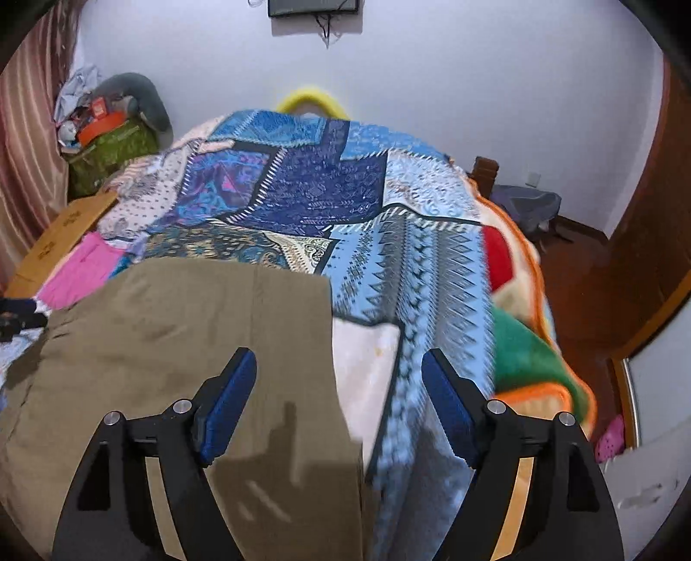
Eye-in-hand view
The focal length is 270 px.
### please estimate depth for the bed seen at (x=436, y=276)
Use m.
0.246

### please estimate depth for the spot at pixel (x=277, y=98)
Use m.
1.041

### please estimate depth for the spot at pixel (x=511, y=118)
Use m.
0.912

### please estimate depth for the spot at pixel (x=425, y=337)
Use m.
0.214

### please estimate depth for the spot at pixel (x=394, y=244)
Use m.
0.267

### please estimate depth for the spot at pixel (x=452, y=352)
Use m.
0.203

